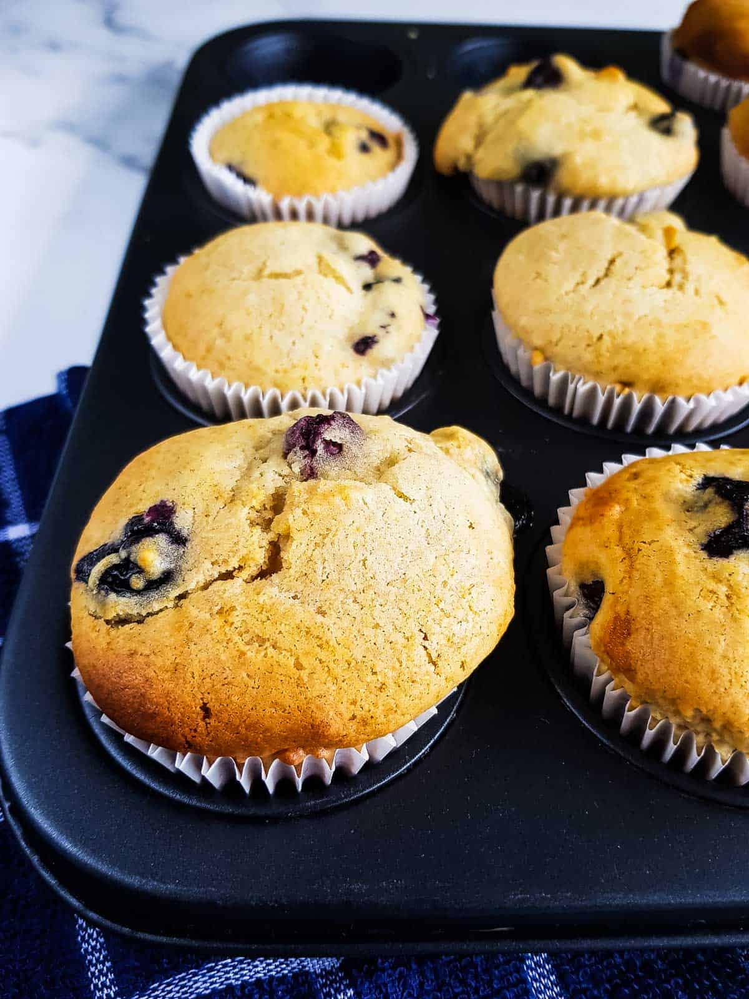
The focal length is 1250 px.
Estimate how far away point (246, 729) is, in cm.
22.0
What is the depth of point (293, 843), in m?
0.223
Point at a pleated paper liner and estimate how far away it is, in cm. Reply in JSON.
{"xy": [269, 765], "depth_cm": 22.6}
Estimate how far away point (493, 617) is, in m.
0.232
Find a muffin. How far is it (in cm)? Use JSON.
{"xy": [289, 584], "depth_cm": 22.6}
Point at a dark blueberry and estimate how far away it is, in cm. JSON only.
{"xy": [123, 549], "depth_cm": 23.3}
